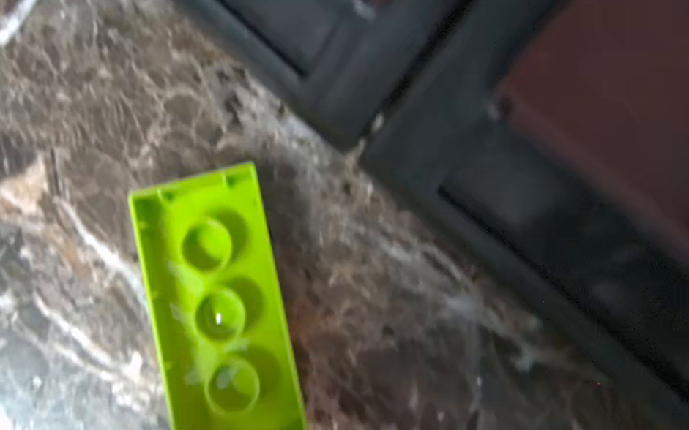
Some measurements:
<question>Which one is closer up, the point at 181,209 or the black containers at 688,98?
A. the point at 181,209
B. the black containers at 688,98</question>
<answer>A</answer>
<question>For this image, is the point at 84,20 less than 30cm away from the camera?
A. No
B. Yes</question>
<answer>B</answer>
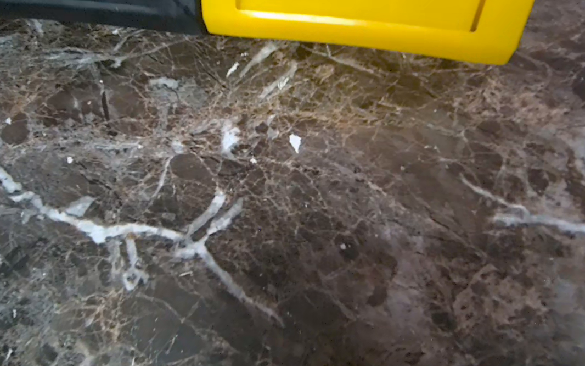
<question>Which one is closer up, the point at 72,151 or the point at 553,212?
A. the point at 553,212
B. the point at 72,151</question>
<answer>A</answer>
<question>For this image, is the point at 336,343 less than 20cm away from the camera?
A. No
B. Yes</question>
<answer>B</answer>
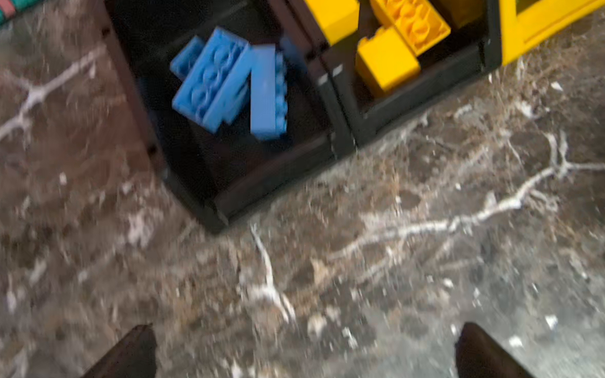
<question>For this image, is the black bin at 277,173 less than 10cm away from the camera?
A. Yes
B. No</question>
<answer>B</answer>
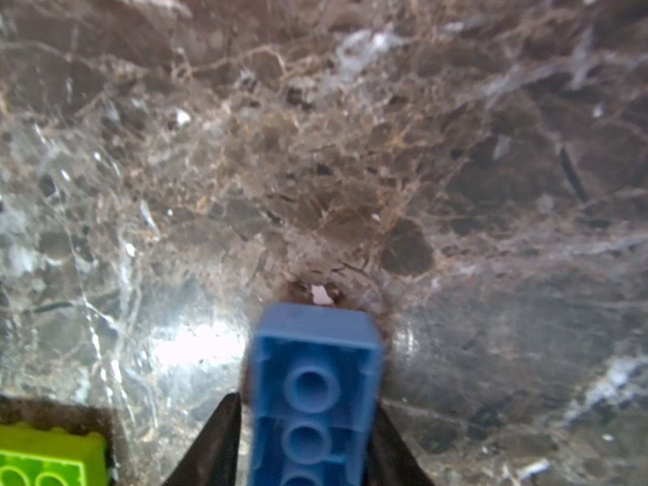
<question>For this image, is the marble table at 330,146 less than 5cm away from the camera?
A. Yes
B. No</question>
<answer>B</answer>
